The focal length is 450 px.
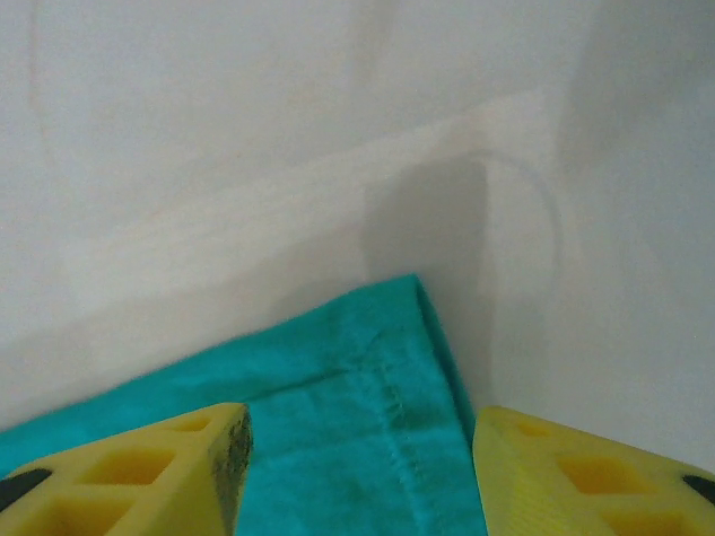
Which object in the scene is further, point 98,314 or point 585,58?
point 98,314

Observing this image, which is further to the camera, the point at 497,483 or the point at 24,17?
the point at 24,17

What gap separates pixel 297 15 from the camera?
104 millimetres

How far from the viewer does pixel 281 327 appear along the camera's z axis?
0.373 ft

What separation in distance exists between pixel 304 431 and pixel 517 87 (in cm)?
9.9

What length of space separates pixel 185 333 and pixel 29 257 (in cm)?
5.0

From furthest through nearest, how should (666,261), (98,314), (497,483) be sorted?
(98,314)
(666,261)
(497,483)

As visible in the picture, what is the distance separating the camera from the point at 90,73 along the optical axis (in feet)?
0.37

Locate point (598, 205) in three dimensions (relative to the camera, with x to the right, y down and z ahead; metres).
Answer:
(0.055, -0.014, 0.100)

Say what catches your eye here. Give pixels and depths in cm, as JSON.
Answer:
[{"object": "t-shirt", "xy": [371, 390], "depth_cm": 11.0}]

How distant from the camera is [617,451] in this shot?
7.0 cm

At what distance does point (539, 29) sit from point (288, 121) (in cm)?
6.0

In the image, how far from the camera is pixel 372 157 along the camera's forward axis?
4.18 inches

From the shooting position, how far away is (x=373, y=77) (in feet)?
0.34

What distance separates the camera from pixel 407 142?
10.4cm

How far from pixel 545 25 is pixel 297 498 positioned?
0.430 ft

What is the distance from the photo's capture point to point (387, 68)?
0.10 metres

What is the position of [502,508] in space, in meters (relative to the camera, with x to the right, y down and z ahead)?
(0.026, 0.043, 0.078)
